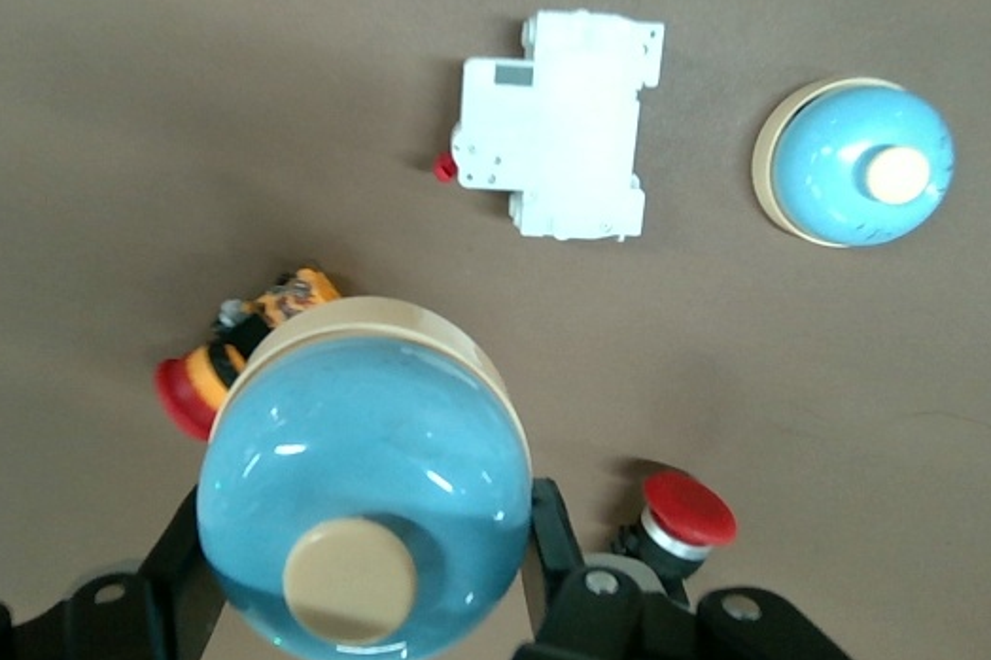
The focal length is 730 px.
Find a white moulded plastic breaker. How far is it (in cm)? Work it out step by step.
Location: (545, 133)
Edges: (538, 235), (564, 11)
Span in pixels = √((564 − 538)² + (235 − 11)²) = 226 px
Real span ≈ 7.6 cm
Depth = focal length × real span ÷ span in pixels = 730 × 7.6 ÷ 226 = 24.5 cm
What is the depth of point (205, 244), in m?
0.301
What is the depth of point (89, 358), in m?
0.314
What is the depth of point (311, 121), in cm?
28.8
